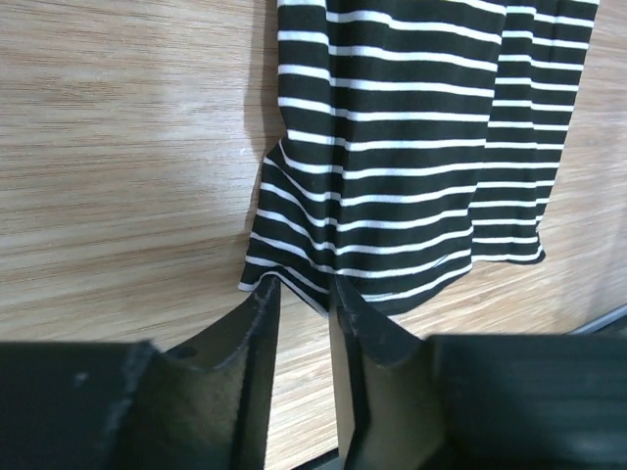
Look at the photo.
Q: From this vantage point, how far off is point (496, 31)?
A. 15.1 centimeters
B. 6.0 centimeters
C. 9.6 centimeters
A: A. 15.1 centimeters
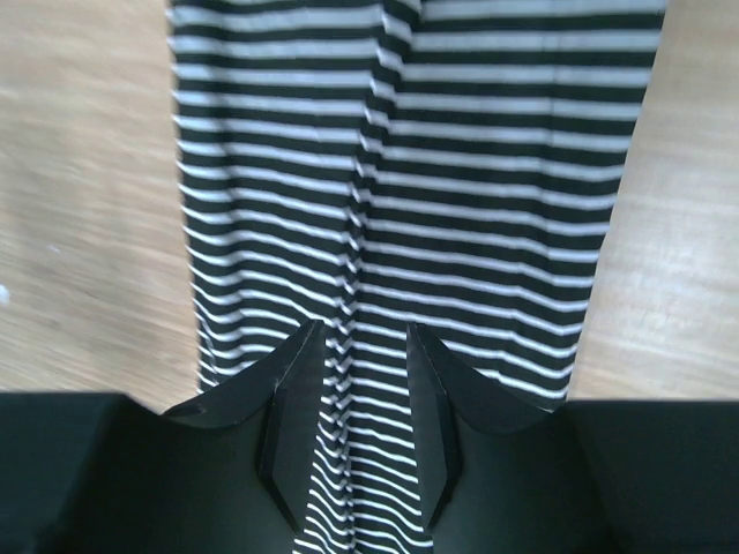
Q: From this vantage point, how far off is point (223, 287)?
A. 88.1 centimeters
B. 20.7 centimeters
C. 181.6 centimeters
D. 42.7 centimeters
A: B. 20.7 centimeters
